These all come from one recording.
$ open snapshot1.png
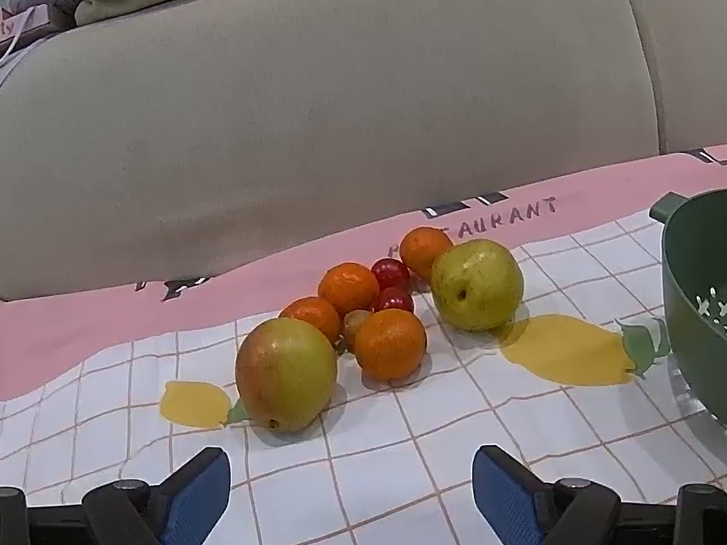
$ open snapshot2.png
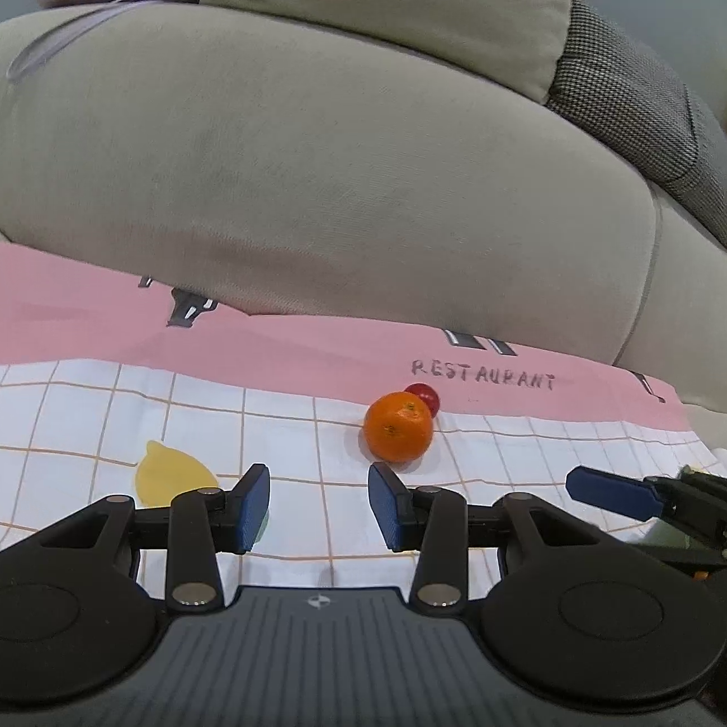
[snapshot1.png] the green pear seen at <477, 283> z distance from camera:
357mm
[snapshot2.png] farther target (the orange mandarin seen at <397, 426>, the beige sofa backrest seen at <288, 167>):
the beige sofa backrest
